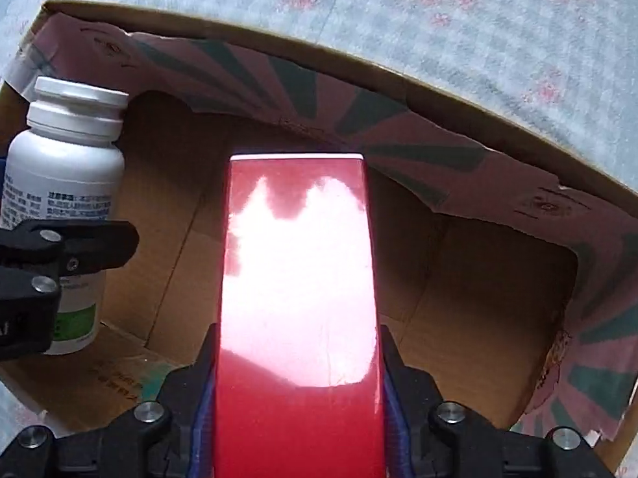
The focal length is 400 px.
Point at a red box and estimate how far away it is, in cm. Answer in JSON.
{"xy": [300, 438], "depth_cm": 8.6}
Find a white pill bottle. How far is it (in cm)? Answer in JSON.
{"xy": [66, 163], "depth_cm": 11.4}
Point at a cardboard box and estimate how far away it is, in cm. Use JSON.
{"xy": [488, 300], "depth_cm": 18.8}
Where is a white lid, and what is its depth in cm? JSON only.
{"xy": [84, 109], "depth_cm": 11.5}
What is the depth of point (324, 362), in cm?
9.3
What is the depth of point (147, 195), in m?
0.224
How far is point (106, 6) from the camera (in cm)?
13.3
